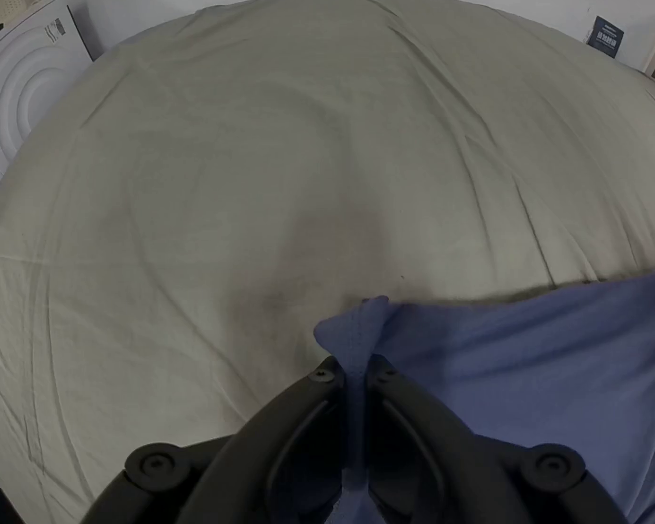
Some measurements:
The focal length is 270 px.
distance from the spot at pixel (195, 134) to the spot at pixel (391, 108) (centimeters): 16.0
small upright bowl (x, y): Not in this picture.
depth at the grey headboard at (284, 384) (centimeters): Not in frame.
